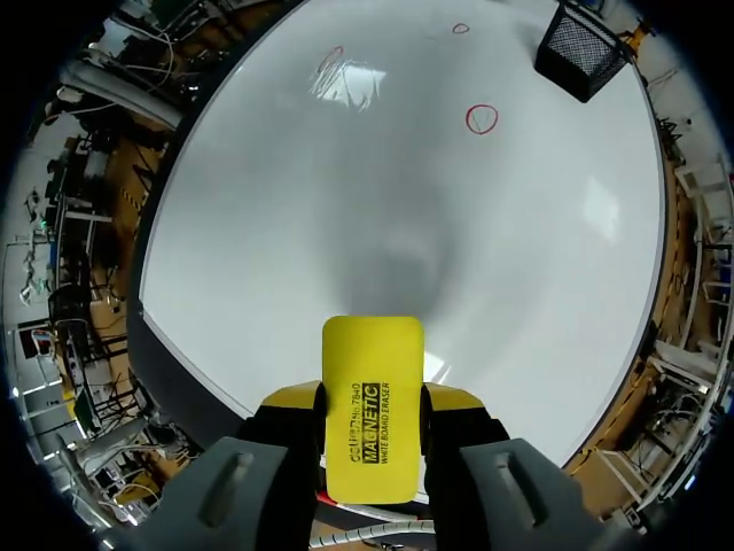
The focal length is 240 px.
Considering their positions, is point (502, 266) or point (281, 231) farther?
point (281, 231)

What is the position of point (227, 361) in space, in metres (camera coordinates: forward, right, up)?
(0.199, -0.144, -0.079)

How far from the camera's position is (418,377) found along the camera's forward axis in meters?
0.093

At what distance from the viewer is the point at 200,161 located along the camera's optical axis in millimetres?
197

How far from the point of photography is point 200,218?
19.8cm

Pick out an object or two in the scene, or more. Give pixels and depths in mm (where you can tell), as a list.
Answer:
- mesh holder (585, 45)
- eraser (369, 402): 90 mm

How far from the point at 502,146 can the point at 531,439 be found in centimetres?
26.5

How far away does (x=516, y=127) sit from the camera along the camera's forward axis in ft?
0.486

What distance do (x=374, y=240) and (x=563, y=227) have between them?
0.156 metres

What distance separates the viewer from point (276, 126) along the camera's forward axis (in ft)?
0.591

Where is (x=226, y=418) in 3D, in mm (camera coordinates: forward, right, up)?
(207, -168, -158)

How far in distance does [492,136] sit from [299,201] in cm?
16.6

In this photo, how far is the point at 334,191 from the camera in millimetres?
175

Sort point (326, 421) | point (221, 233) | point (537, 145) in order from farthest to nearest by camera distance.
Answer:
point (221, 233) > point (537, 145) > point (326, 421)

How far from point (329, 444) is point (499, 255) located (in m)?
0.160

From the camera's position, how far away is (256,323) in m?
0.191

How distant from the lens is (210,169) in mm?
194
